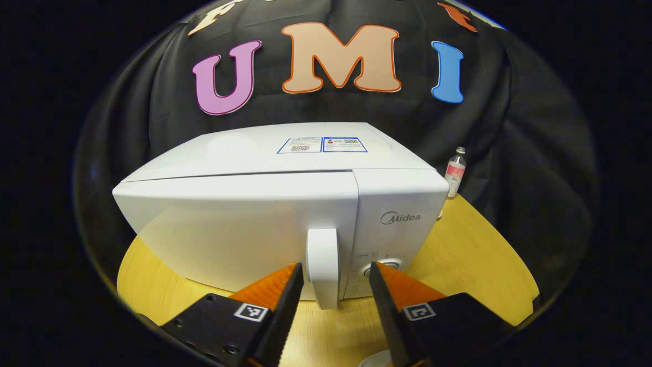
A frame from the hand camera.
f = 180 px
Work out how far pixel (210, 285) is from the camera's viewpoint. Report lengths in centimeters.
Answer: about 20.2 cm
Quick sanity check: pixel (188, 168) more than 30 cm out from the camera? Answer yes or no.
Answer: no
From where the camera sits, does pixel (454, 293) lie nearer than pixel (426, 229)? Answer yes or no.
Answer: no
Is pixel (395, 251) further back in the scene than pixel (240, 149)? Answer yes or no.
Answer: no
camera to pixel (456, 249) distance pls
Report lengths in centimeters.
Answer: about 29.0 cm
